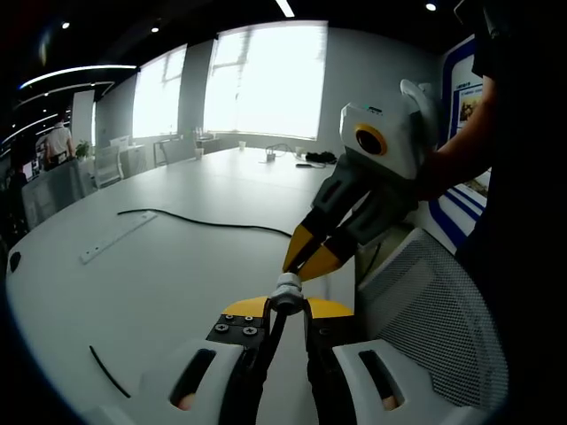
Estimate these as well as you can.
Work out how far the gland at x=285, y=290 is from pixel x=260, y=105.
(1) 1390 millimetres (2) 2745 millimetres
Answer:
(2) 2745 millimetres
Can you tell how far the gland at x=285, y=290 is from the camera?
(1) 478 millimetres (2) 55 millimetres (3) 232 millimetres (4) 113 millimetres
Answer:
(4) 113 millimetres
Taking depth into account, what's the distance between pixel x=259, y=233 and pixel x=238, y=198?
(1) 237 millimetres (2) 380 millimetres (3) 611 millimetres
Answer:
(1) 237 millimetres
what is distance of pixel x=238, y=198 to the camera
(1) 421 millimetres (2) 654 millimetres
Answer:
(2) 654 millimetres
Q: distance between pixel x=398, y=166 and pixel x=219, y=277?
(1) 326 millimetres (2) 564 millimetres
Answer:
(1) 326 millimetres
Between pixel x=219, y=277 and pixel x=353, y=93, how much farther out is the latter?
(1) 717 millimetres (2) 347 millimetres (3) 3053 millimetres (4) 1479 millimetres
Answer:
(4) 1479 millimetres
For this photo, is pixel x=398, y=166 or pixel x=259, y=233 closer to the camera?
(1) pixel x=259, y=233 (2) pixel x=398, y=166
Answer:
(2) pixel x=398, y=166
